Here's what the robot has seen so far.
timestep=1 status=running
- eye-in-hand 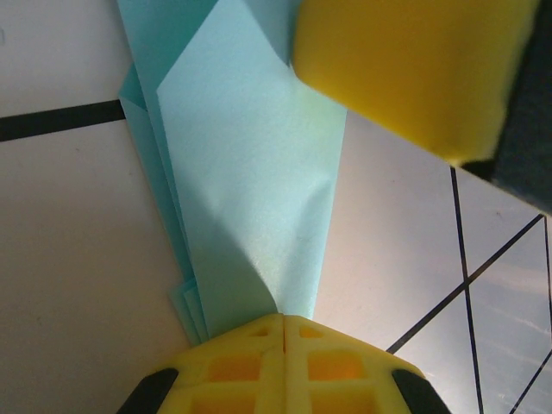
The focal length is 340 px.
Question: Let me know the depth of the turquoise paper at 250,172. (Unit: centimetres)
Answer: 8.3cm.

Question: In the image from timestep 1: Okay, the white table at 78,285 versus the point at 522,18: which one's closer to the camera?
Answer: The point at 522,18.

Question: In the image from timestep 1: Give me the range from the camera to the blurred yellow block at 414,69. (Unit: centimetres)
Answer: 4.8cm.

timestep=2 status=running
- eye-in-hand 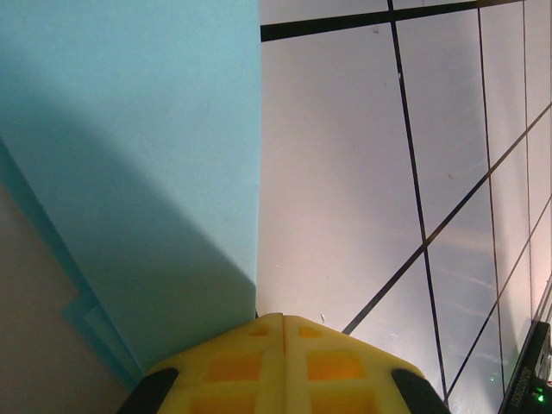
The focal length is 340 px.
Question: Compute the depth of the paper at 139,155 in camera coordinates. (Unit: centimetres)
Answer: 6.6cm.

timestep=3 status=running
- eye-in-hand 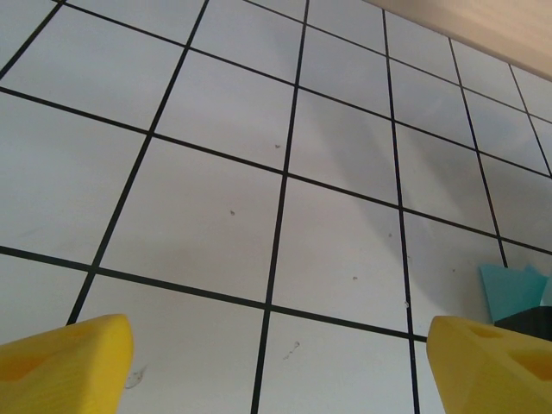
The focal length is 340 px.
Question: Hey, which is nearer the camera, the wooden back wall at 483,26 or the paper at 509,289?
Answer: The paper.

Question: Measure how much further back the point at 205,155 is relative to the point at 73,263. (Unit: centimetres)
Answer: 5.9cm.

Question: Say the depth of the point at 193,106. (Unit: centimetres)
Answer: 25.8cm.

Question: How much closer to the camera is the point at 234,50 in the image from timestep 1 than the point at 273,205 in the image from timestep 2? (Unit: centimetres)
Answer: 2.4cm.

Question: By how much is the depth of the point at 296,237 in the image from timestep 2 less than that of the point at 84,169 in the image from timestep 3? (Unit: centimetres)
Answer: 10.6cm.

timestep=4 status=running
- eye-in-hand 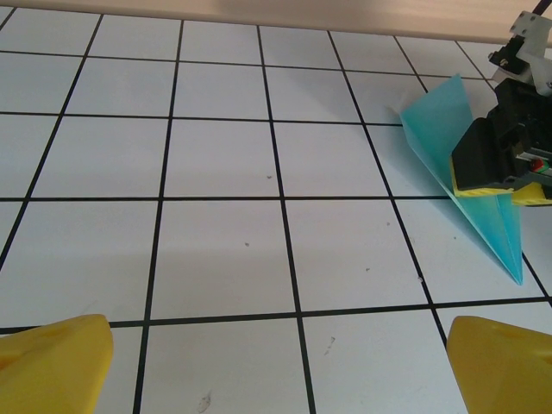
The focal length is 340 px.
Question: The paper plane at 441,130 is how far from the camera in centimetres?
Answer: 33.9cm.

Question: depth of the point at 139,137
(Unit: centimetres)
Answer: 31.2cm.

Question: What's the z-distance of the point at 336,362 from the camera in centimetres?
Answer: 21.6cm.

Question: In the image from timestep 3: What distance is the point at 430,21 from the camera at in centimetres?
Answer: 45.3cm.

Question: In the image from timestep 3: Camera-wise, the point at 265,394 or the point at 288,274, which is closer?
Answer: The point at 265,394.

